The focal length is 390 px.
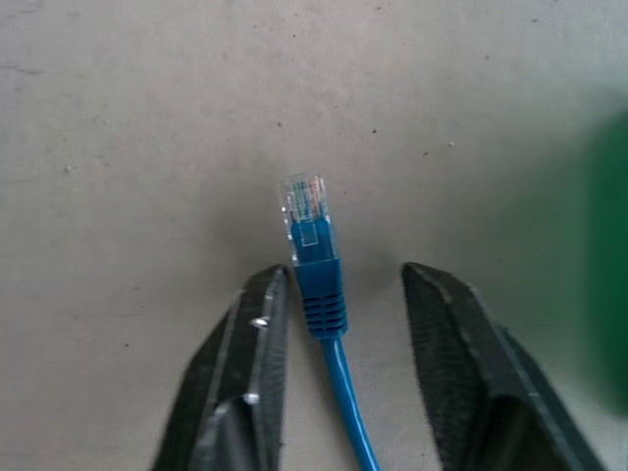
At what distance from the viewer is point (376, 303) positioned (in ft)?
0.342

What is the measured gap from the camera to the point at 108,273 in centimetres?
10.2

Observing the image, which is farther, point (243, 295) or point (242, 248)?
point (242, 248)

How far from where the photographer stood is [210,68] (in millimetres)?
99

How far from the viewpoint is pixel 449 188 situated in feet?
0.342

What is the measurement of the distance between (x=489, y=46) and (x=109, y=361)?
132 millimetres

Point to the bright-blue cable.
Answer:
(328, 324)

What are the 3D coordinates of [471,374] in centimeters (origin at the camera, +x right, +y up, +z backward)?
(2.7, -2.3, -6.3)

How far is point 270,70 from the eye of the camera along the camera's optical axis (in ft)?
0.327

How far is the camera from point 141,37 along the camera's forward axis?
0.320 feet

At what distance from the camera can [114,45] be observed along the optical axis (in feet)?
0.320

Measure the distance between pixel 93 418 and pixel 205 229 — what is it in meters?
0.061

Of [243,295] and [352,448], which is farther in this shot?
[352,448]

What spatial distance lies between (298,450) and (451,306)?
6.4 cm

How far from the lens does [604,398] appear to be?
0.356 ft

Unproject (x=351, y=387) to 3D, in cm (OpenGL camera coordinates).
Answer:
(1.2, -4.1, -10.5)

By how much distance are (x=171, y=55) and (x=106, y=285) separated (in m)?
0.062
